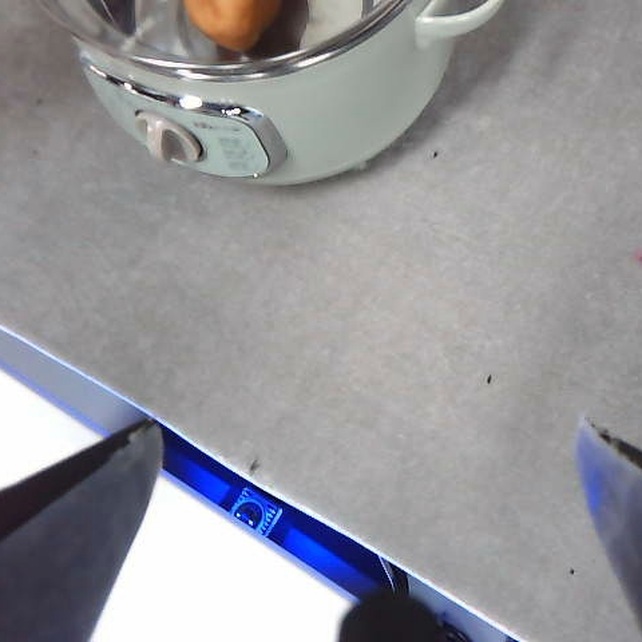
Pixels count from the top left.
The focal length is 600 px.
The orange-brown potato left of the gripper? yes
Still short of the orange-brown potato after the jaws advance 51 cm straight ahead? no
